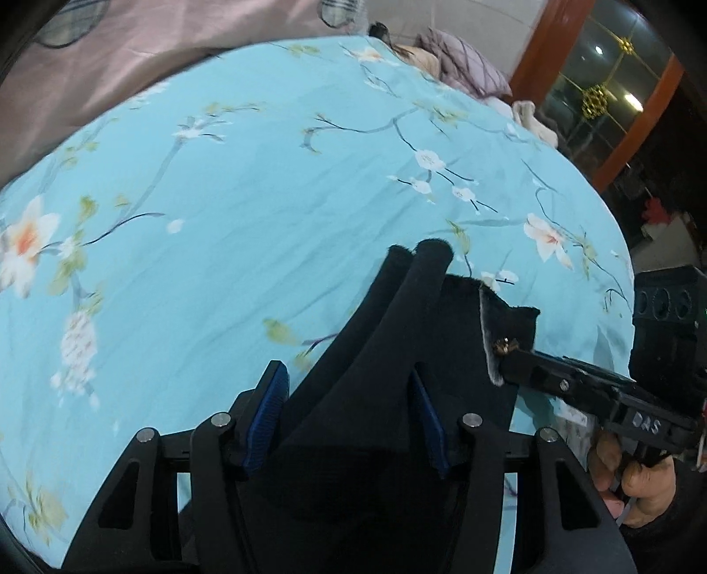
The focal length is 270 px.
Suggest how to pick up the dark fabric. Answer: Pinch a raised fold gently.
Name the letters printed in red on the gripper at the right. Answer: The letters on that gripper are whitish, not red, and they read DAS.
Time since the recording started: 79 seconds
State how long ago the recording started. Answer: The recording started 79 seconds ago.
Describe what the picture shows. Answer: Gripper jaws are working with a dark piece of fabric on a light blue, flower-patterned bed cover, with a second hand-held gripper at the right and a glass-paned door behind.
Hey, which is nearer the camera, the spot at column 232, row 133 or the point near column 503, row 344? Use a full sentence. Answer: Of the spot at column 232, row 133 and the point near column 503, row 344, the lower depth value goes to the point near column 503, row 344.
